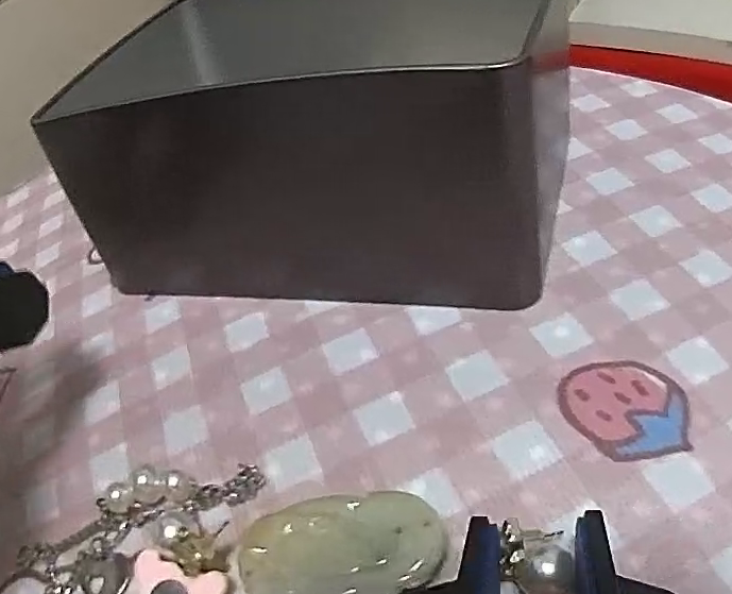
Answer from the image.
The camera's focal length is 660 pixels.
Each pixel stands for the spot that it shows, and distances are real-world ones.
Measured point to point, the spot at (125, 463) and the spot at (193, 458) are 0.021 meters apart.
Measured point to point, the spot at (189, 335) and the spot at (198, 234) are 0.030 meters apart.
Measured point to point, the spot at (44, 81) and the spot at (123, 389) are 0.755 meters apart.
